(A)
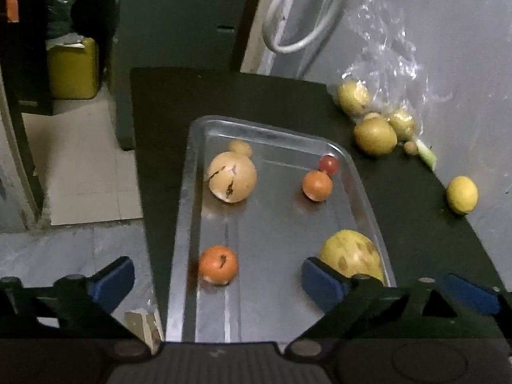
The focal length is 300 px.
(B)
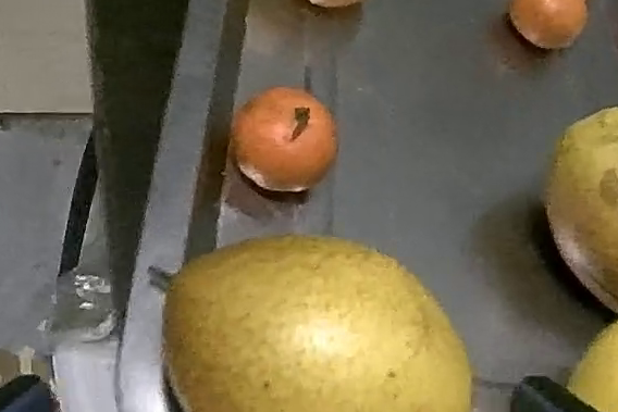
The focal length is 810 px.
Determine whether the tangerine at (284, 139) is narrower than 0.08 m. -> yes
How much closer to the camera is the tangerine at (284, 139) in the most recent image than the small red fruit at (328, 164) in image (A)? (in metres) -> 0.113 m
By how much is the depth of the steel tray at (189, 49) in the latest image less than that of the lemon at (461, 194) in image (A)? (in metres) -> 0.104 m
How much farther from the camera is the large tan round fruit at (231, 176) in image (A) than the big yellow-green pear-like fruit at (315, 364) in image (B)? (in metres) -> 0.107 m
